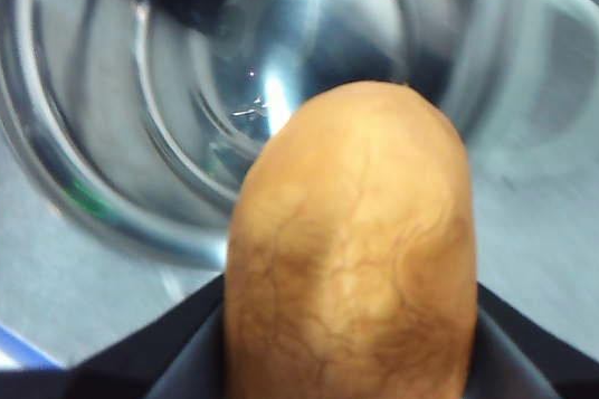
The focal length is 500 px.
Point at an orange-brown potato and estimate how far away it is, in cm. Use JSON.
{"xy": [351, 287], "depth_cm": 8.1}
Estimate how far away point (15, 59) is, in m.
0.222
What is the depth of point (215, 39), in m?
0.316
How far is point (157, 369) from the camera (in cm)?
8.0
